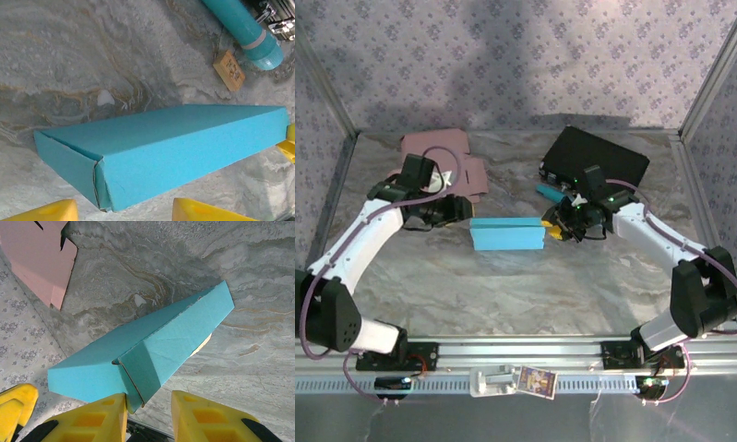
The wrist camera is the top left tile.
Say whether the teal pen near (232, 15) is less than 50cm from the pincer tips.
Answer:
yes
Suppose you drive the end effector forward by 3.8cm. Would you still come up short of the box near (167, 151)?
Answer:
yes
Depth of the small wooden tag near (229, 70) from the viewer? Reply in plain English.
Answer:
About 35.5cm.
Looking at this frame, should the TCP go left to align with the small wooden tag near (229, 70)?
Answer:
no
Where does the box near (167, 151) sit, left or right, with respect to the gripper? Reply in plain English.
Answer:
Easy: right.
